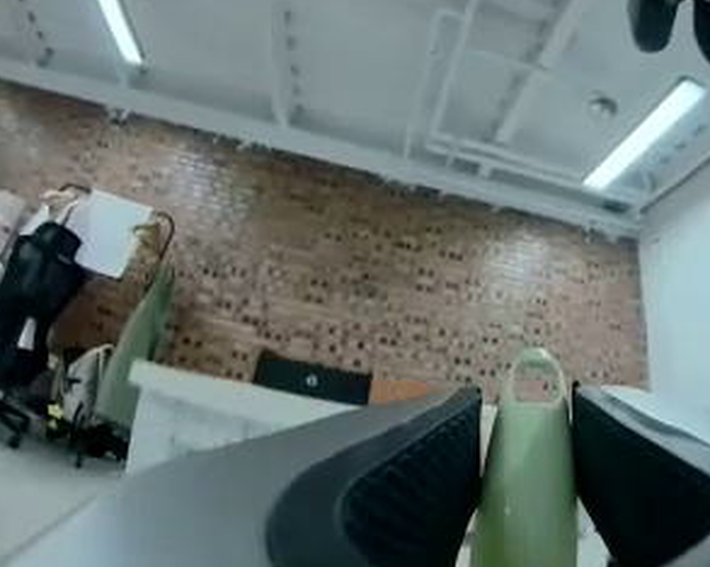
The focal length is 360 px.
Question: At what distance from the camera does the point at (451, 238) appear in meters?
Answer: The z-distance from the camera to the point at (451, 238) is 2.87 m.

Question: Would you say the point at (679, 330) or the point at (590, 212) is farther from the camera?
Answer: Depth comparison of the point at (679, 330) and the point at (590, 212): the farther is the point at (590, 212).

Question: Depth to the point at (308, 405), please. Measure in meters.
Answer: The estimated depth of the point at (308, 405) from the camera is 0.42 m.

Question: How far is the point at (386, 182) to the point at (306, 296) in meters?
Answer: As the crow flies, the point at (386, 182) to the point at (306, 296) is 1.11 m.

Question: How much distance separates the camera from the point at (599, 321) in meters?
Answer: Judging by eye, the point at (599, 321) is 2.61 m from the camera.

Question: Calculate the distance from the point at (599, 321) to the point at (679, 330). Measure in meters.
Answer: The Euclidean distance from the point at (599, 321) to the point at (679, 330) measures 0.68 m.

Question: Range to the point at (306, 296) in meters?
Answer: Measured from the camera, the point at (306, 296) is 2.76 m away.

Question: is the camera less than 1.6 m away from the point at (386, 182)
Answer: no

